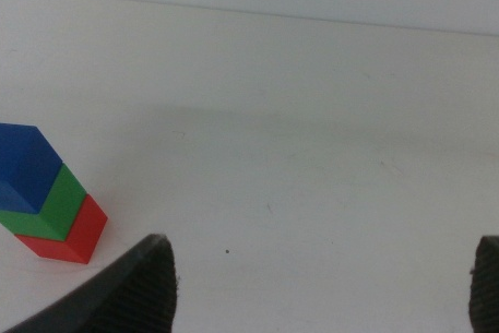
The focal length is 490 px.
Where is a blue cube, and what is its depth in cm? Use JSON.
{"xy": [6, 164], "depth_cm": 35.9}
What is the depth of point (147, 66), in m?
0.631
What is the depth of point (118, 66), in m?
0.626
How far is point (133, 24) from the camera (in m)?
0.675
